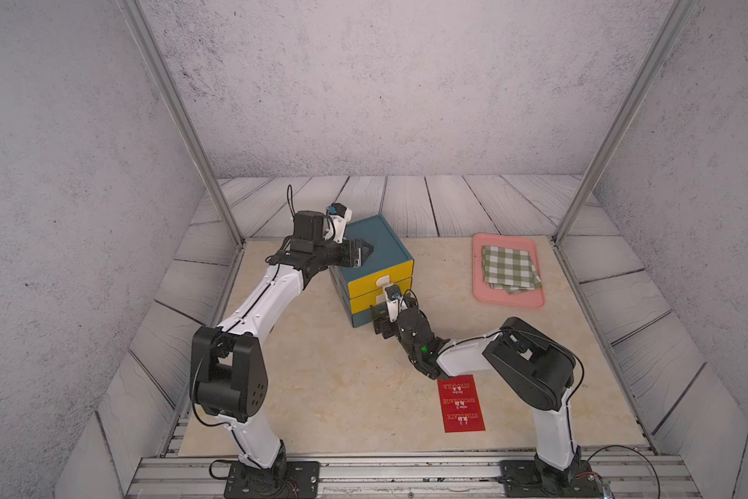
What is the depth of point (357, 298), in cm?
89.0
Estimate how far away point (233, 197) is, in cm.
113.8
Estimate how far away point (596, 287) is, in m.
1.066
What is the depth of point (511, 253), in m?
1.163
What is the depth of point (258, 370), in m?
0.491
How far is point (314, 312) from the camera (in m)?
1.053
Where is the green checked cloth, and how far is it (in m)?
(507, 269), 1.125 m
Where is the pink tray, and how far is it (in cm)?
(534, 298), 106.4 cm
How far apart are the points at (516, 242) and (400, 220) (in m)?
0.429
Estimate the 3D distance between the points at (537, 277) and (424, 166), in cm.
51.1
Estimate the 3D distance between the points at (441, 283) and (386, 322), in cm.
33.4
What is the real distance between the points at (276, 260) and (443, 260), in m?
0.677
